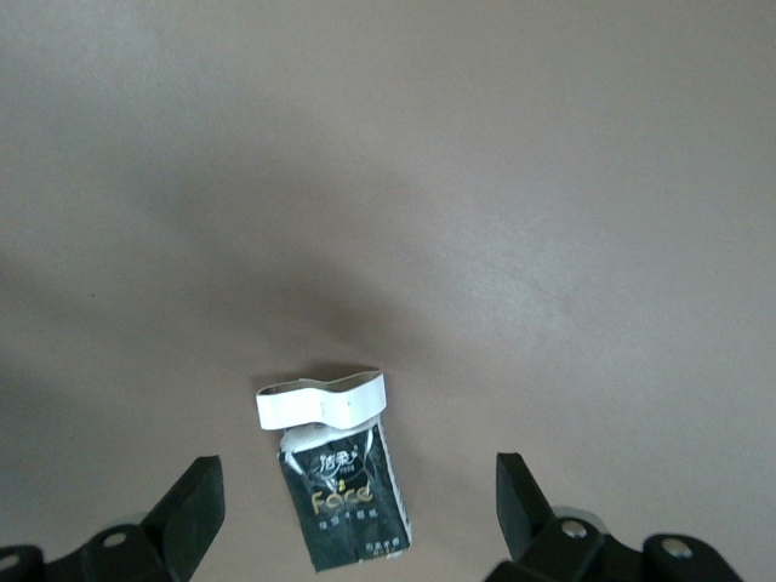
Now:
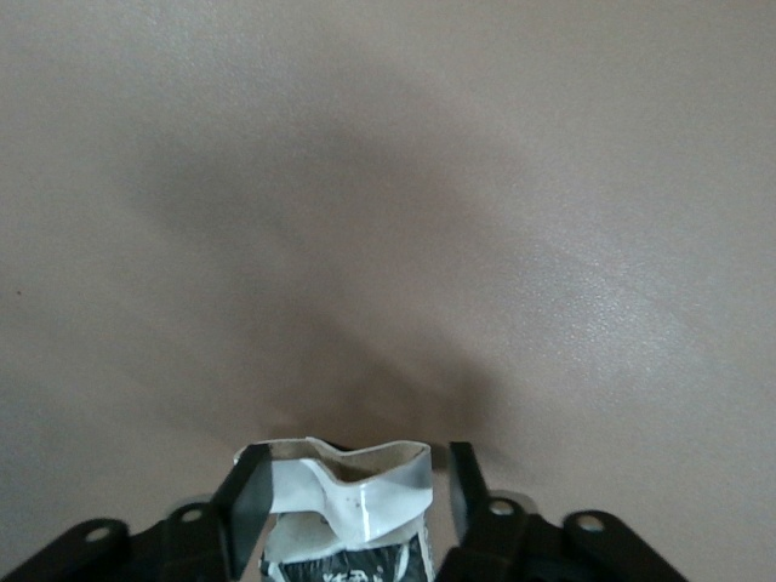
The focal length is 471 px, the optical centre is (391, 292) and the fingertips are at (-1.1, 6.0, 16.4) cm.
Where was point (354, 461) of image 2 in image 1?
[336, 386]
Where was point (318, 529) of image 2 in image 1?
[314, 431]
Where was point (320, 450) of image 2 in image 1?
[313, 384]
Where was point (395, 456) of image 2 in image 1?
[361, 379]
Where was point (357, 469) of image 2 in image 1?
[337, 389]
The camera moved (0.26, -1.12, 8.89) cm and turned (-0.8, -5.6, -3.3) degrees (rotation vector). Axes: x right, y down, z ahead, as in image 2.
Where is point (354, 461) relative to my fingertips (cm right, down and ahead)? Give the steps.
Match in image 1: (336, 386)
Lens distortion: small
Without the rotation = (336, 386) rotated by (0.8, 5.6, 3.3) degrees = (377, 377)
Parallax in y = 377 - 461 = -84 px
Pixels from centre = 377 - 292 = 85 px
Depth = (focal length × move down - pixels from centre × move ahead) / parallax = (471 × (-1.12) - 85 × 8.89) / (-84) = (-527.52 - 755.65) / (-84) = -1283.17 / (-84) = 15.3 cm
Right of the camera = (x - centre x) × depth / focal length = (354 - 391) × 15.3 / 471 = -1.2 cm
Down from the camera = (y - centre y) × depth / focal length = (461 - 292) × 15.3 / 471 = 5.5 cm
Offset = (right, down, depth) - fingertips = (-1.2, 5.5, 15.3) - (-1.1, 6.0, 16.4) = (-0.1, -0.5, -1.1) cm
If I closed now, would that point be between the fingertips? yes
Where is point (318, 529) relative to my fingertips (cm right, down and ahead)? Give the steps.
Match in image 1: (314, 431)
Lens distortion: small
Without the rotation = (314, 431) rotated by (0.8, 5.6, 3.3) degrees = (353, 419)
Parallax in y = 419 - 529 = -110 px
Pixels from centre = 419 - 292 = 127 px
Depth = (focal length × move down - pixels from centre × move ahead) / parallax = (471 × (-1.12) - 127 × 8.89) / (-110) = (-527.52 - 1129.03) / (-110) = -1656.55 / (-110) = 15.1 cm
Right of the camera = (x - centre x) × depth / focal length = (318 - 391) × 15.1 / 471 = -2.3 cm
Down from the camera = (y - centre y) × depth / focal length = (529 - 292) × 15.1 / 471 = 7.6 cm
Offset = (right, down, depth) - fingertips = (-2.3, 7.6, 15.1) - (-1.1, 6.0, 16.4) = (-1.2, 1.6, -1.3) cm
If I closed now, would that point be between the fingertips? maybe
